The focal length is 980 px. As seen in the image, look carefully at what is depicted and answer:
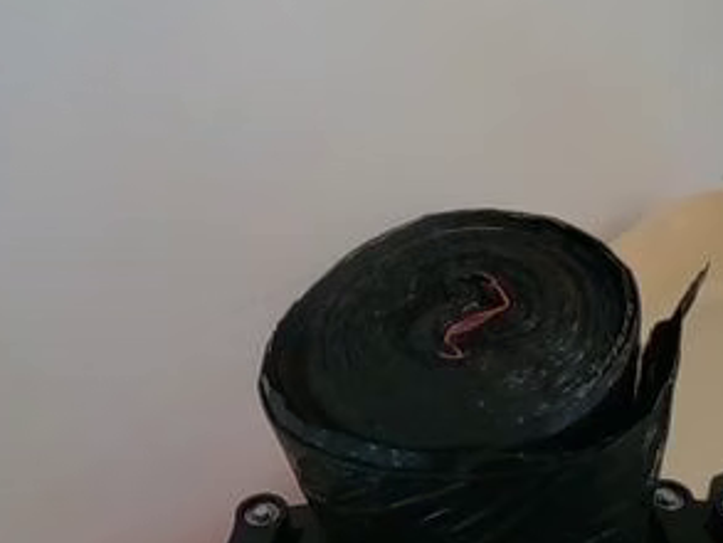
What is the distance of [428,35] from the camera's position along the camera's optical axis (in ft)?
1.643

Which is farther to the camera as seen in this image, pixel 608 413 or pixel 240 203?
pixel 240 203

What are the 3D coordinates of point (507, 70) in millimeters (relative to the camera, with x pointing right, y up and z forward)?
(82, 113, 546)

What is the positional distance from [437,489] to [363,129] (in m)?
0.386

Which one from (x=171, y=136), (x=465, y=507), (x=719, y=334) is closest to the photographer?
(x=465, y=507)

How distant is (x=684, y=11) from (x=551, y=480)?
636 mm

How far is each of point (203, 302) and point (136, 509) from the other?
0.316 feet

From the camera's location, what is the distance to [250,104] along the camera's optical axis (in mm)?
436

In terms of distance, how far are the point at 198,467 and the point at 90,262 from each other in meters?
0.114

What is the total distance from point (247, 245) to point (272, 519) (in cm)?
30.7

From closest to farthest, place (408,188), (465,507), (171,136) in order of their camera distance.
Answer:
(465,507) < (171,136) < (408,188)

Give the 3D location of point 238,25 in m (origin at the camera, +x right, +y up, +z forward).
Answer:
(-0.051, 0.103, 0.424)

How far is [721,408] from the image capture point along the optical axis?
565 millimetres

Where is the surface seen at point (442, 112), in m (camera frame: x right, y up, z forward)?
(0.044, 0.084, 0.517)

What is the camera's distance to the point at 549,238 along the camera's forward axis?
0.441 ft

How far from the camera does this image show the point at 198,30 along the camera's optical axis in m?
0.413

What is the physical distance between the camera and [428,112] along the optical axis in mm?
510

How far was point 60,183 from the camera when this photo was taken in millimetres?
387

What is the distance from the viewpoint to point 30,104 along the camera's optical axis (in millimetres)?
374

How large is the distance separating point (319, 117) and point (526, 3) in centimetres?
16.1

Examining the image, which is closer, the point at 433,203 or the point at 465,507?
the point at 465,507

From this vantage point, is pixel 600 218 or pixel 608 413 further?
pixel 600 218

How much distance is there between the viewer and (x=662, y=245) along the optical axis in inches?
24.39
